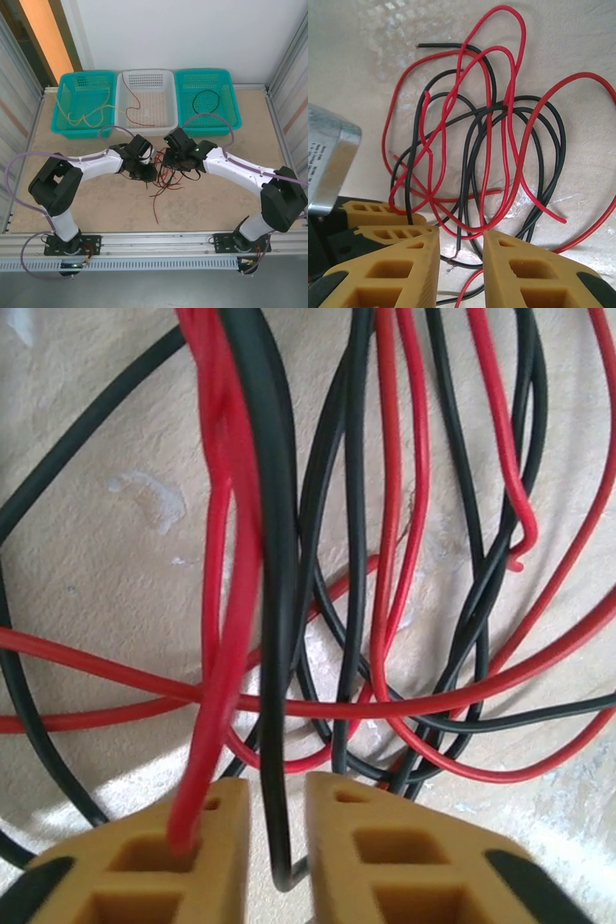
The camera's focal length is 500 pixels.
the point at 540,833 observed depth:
19 centimetres
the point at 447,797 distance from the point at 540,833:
6 centimetres
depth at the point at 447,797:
16 centimetres
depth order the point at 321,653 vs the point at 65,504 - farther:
the point at 321,653
